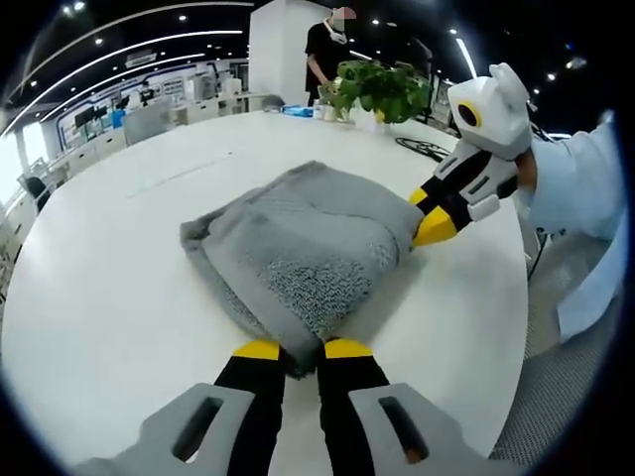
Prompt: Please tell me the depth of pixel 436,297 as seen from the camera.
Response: 0.170 metres

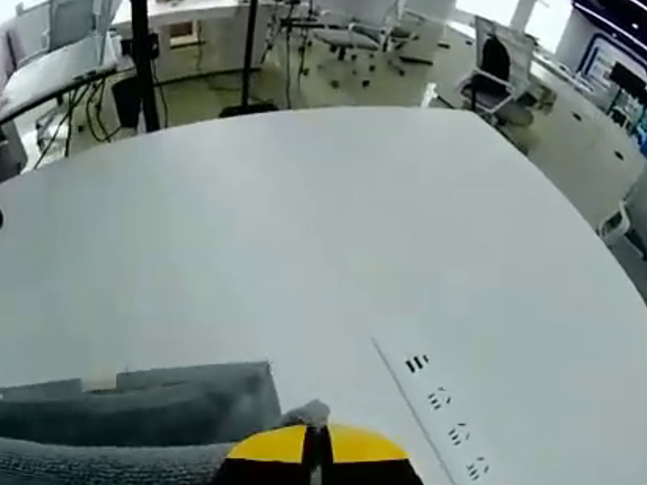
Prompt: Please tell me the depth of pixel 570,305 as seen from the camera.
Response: 0.396 metres

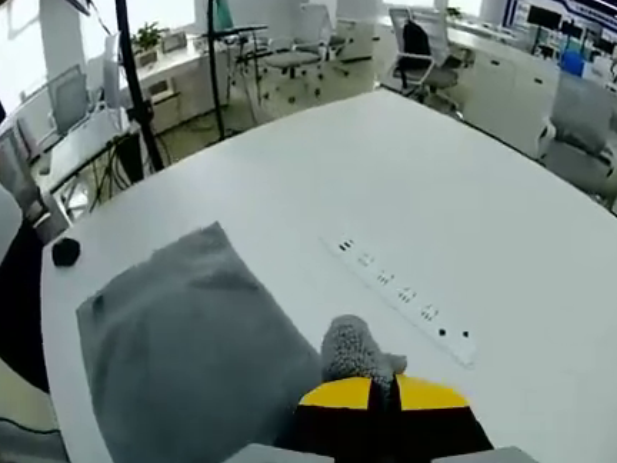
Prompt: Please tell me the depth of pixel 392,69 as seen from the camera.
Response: 2.027 metres

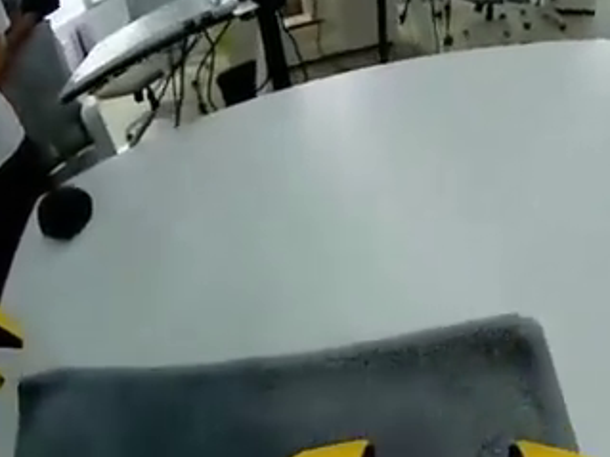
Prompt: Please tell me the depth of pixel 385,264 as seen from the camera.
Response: 0.263 metres

